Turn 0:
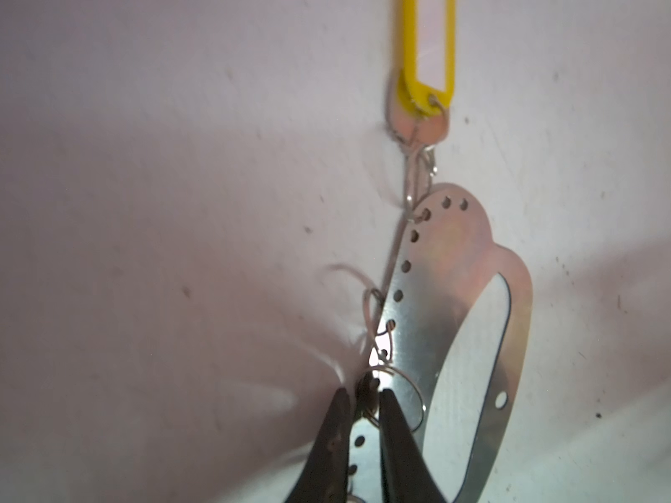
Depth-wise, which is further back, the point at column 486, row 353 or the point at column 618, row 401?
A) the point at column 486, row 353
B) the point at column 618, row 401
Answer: B)
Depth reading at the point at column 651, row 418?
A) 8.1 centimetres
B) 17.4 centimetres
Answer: B)
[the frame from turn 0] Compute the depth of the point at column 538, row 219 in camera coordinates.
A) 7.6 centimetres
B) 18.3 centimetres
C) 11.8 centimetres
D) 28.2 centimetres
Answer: C)
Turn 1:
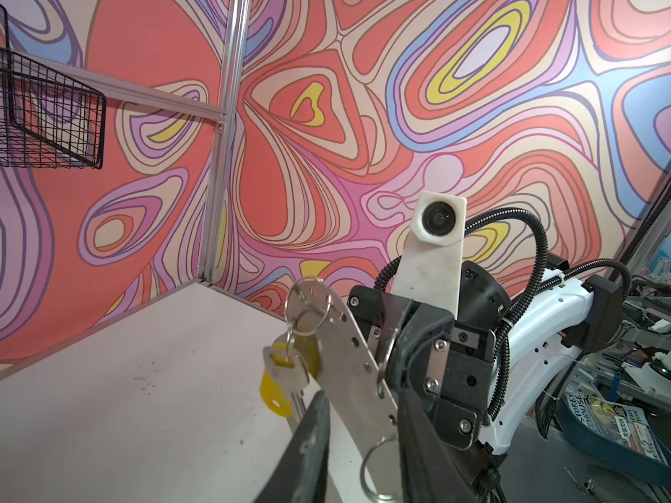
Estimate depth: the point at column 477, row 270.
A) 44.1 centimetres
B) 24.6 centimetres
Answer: B)
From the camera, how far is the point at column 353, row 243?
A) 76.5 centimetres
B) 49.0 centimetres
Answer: A)
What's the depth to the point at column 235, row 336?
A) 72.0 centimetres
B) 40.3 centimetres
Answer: A)
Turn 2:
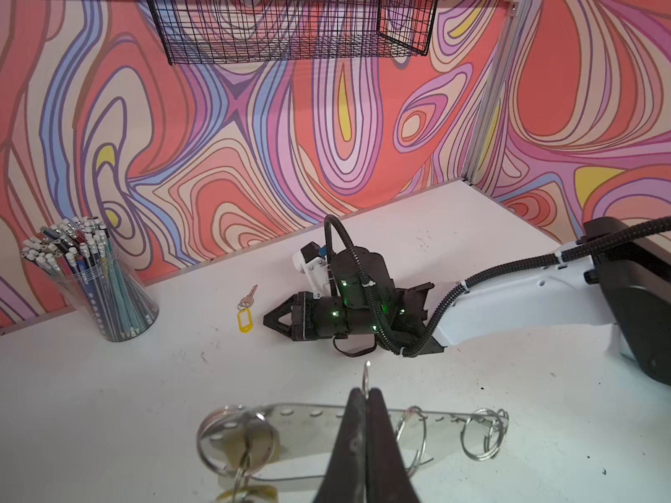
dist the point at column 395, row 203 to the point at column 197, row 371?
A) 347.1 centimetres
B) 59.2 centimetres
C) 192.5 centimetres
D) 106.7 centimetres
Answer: B)
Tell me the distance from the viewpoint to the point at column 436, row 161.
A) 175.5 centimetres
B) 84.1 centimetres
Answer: B)
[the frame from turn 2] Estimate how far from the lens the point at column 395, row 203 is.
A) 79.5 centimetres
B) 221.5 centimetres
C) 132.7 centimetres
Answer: A)
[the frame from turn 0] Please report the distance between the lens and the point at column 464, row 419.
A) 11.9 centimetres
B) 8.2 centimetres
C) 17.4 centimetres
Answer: A)
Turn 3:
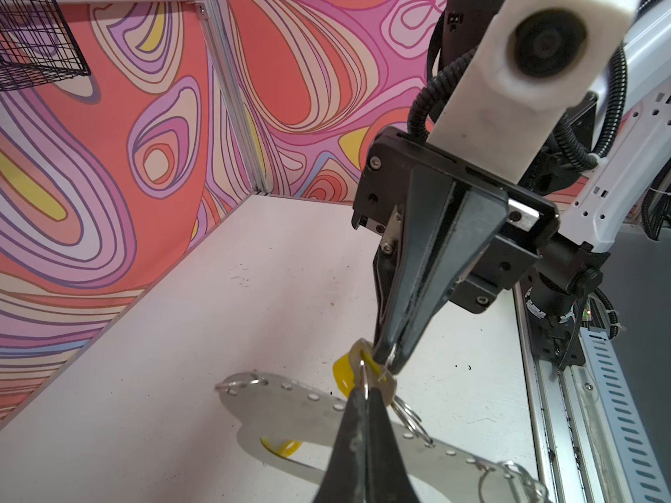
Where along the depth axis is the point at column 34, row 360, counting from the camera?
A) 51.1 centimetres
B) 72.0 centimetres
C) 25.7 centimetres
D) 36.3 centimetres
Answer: A)
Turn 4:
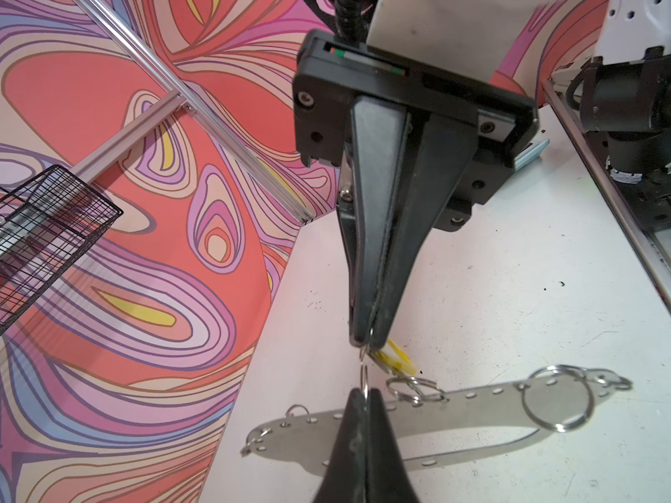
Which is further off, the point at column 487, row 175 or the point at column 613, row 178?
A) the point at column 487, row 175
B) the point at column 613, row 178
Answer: B)
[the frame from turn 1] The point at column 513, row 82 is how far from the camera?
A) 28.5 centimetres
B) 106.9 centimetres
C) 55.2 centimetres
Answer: C)
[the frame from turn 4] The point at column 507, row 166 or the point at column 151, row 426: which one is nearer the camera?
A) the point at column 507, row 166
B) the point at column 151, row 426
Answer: A)
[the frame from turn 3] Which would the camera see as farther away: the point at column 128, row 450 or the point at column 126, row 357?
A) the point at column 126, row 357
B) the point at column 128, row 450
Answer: A)
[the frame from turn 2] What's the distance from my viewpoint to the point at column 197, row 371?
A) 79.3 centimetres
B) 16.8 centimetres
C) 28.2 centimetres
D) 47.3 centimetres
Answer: D)
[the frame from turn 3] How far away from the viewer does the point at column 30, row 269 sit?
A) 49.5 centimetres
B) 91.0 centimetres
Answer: A)
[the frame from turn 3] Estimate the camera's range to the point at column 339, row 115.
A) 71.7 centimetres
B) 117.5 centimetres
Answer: A)
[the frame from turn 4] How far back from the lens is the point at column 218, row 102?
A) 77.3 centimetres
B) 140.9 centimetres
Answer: A)
